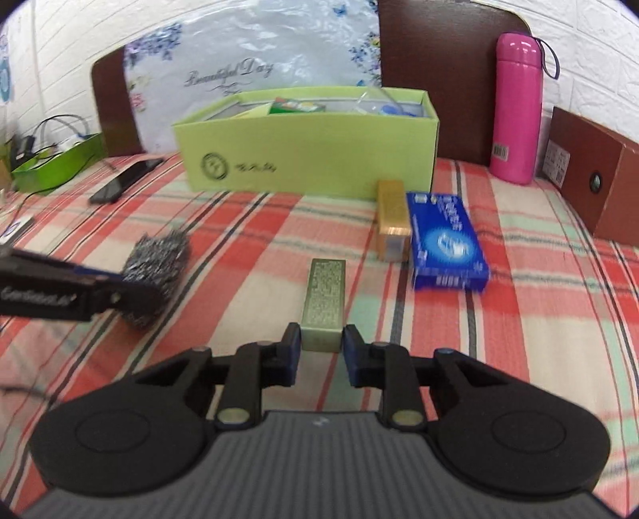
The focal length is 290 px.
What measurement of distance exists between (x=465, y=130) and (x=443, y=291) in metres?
0.282

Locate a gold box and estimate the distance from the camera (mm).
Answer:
[392, 218], 222 mm

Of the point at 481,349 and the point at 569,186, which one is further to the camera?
the point at 569,186

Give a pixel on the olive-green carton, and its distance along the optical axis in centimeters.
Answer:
(324, 304), 14.8 centimeters

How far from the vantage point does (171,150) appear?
1.704ft

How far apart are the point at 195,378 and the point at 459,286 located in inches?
7.15

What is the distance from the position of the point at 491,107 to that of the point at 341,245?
304 millimetres

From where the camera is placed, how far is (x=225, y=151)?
29.3cm

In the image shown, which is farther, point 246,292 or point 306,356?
point 246,292

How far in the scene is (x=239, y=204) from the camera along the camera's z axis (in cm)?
30.5

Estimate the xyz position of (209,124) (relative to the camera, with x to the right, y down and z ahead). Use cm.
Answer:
(-11.5, -14.0, 27.4)

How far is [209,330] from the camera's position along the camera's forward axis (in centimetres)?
18.3

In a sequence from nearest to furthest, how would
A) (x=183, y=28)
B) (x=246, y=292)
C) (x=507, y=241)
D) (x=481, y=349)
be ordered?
(x=481, y=349) < (x=246, y=292) < (x=507, y=241) < (x=183, y=28)

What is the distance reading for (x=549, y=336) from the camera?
157 millimetres

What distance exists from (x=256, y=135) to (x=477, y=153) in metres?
0.308

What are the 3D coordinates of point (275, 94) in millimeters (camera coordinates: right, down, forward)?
(-65, -241, 385)

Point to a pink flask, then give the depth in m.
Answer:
(517, 108), 0.265 m

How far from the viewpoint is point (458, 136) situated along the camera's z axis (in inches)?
14.33

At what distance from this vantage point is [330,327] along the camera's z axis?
13.5 cm

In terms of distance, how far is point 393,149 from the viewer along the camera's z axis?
9.83 inches
